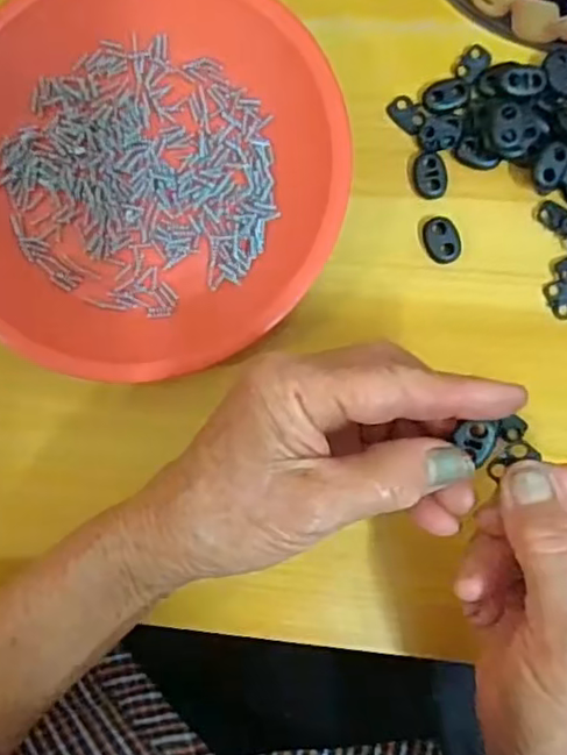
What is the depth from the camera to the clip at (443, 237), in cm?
33.2
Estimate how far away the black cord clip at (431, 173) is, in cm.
33.3
